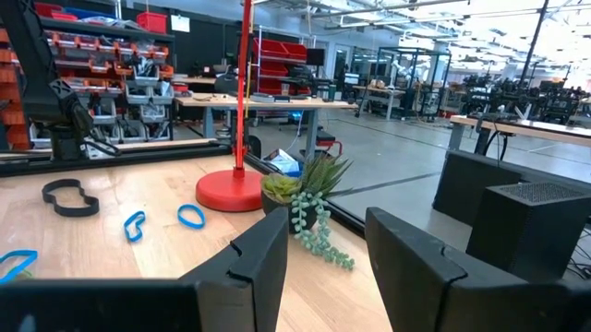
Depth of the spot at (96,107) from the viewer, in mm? Approx. 1913 millimeters.
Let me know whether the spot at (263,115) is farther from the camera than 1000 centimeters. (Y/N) N.
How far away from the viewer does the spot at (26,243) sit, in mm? Approx. 377 millimeters.
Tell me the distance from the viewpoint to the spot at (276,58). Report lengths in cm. Approx. 465.2 centimeters.
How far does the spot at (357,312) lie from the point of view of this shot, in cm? Approx. 32.3 centimeters.
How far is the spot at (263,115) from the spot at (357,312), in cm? Approx. 470.6 centimeters.
